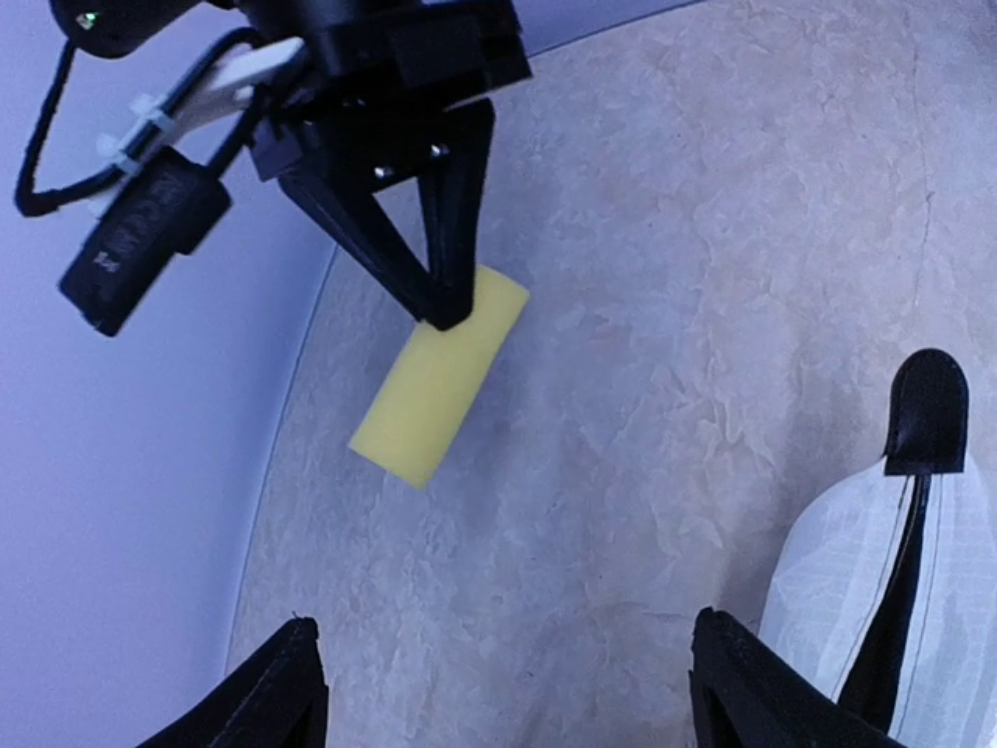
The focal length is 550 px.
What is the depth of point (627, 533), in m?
0.298
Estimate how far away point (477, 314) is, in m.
0.208
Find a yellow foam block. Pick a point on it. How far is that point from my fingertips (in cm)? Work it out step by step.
Where the fingertips would meet: pixel (507, 647), depth: about 9.4 cm
Yellow foam block: pixel (410, 427), depth: about 20.2 cm
Forward = object depth - fingertip depth = 20.2 - 9.4 = 10.8 cm
Right of the fingertips: about -3.5 cm
Down from the fingertips: about -3.1 cm
Total distance = sqrt(forward^2 + right^2 + down^2) = sqrt(10.8^2 + (-3.5)^2 + (-3.1)^2) = 11.8 cm
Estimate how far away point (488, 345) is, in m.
0.211
